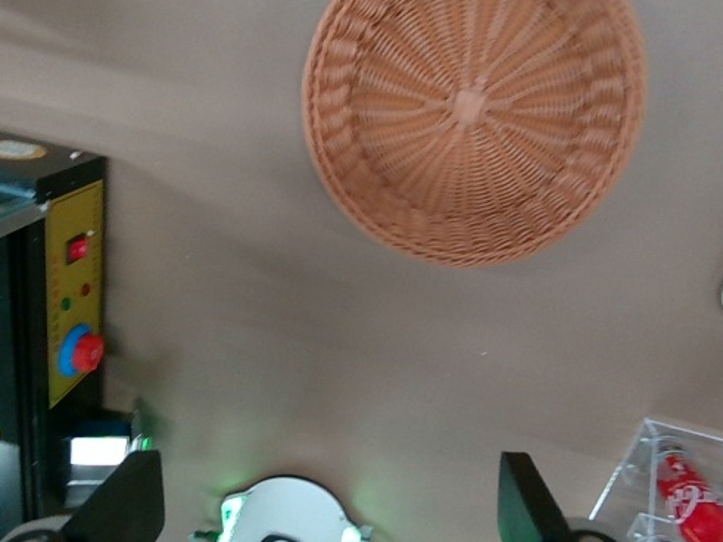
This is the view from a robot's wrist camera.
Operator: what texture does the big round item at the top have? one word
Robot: Woven
Operator: which one closer to camera, the reddish-brown wicker basket at pixel x=474, y=86 or the spot at pixel x=342, y=371?
Robot: reddish-brown wicker basket at pixel x=474, y=86
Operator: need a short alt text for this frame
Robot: A round wicker basket on a plain grey-beige surface, with a black and yellow control box at left and a red bottle in a clear container at lower right.
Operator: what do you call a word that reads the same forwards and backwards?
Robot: It's called a palindrome.
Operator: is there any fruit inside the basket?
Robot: No, the basket is empty.
